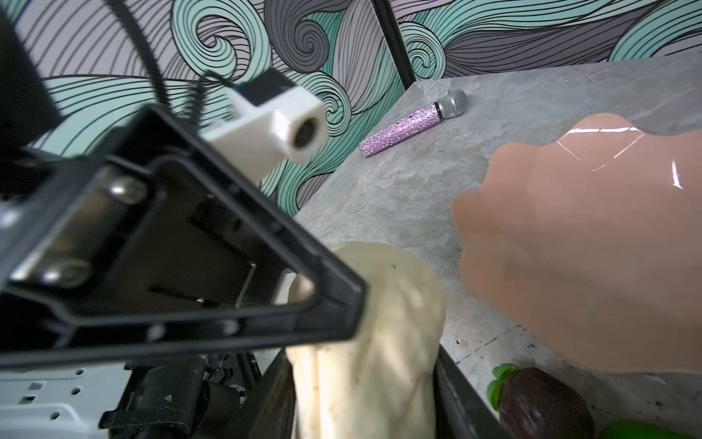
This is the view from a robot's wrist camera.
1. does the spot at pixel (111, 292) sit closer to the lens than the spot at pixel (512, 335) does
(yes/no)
yes
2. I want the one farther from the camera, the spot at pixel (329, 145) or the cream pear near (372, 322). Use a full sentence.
Ranking the spot at pixel (329, 145) and the cream pear near (372, 322) by depth, the farther comes out as the spot at pixel (329, 145).
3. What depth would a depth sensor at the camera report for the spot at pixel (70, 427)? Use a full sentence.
Looking through the camera, the spot at pixel (70, 427) is about 8.6 inches away.
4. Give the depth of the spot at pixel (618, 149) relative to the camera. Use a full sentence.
The depth of the spot at pixel (618, 149) is 10.4 inches.
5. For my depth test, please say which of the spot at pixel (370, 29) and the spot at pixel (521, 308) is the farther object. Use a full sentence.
When the spot at pixel (370, 29) and the spot at pixel (521, 308) are compared by camera distance, the farther is the spot at pixel (370, 29).
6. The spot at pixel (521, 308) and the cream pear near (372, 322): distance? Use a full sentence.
Measured point to point, the spot at pixel (521, 308) and the cream pear near (372, 322) are 8.5 inches apart.
